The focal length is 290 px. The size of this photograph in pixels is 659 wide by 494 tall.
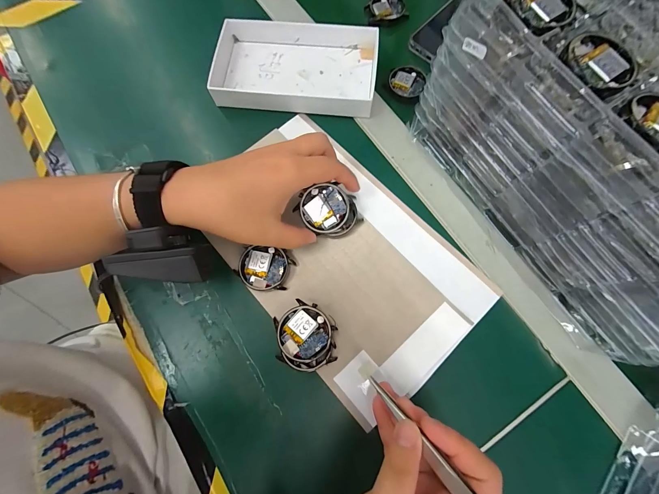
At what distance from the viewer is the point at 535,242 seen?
0.811 ft

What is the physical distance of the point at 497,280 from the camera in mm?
271

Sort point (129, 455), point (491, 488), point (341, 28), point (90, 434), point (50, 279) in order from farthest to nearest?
point (50, 279) → point (341, 28) → point (129, 455) → point (90, 434) → point (491, 488)

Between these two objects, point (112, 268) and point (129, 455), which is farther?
point (129, 455)

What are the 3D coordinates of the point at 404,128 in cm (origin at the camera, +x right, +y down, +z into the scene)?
(8.1, -12.8, 31.4)

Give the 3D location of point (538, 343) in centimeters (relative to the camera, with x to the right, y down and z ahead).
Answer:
(18.6, 8.6, 25.8)

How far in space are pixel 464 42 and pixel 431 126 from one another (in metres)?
0.08

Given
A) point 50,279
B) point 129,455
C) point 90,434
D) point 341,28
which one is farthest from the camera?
point 50,279

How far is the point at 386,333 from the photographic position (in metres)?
0.26

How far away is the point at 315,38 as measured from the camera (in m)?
0.34

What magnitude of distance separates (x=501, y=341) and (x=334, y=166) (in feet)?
0.70

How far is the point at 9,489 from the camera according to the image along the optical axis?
17.5 centimetres

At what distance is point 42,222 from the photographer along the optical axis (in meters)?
0.24

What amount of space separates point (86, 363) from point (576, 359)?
1.419 ft

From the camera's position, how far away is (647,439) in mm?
234

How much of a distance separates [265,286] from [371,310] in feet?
0.33

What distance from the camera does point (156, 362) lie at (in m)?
0.26

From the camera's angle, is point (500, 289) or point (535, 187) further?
point (500, 289)

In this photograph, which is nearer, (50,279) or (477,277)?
(477,277)

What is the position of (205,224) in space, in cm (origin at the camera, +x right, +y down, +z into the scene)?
(-9.4, -1.7, 21.9)

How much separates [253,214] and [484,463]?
21.2 cm

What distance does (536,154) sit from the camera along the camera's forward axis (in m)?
0.21

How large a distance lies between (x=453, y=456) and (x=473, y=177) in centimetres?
22.5
